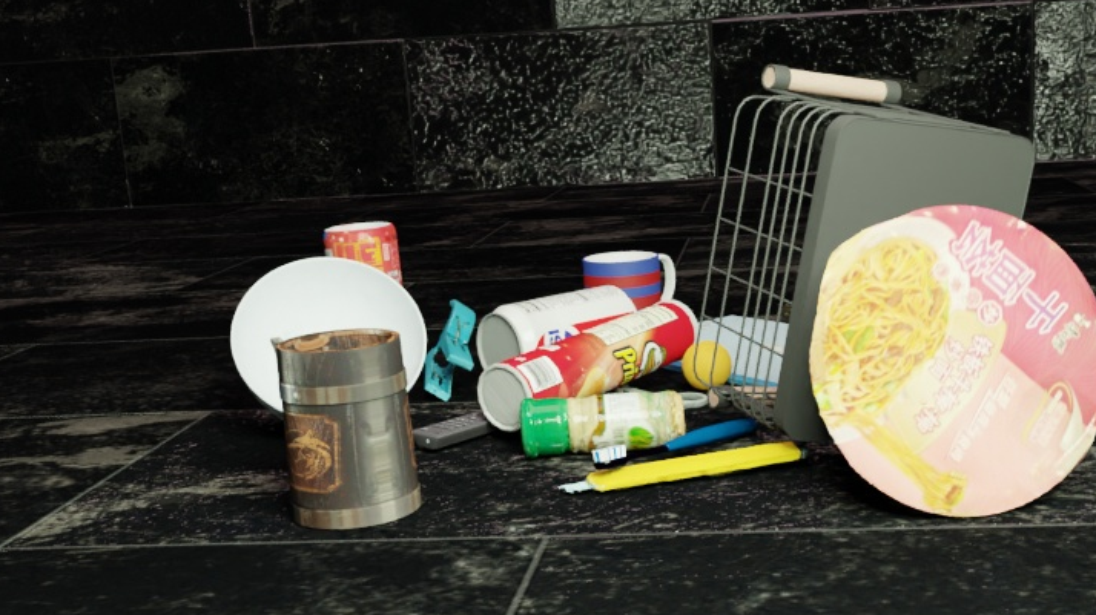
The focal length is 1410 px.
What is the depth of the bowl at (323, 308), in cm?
109.1
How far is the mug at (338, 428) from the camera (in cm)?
87.5
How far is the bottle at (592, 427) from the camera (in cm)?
96.3
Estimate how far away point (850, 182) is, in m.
0.882
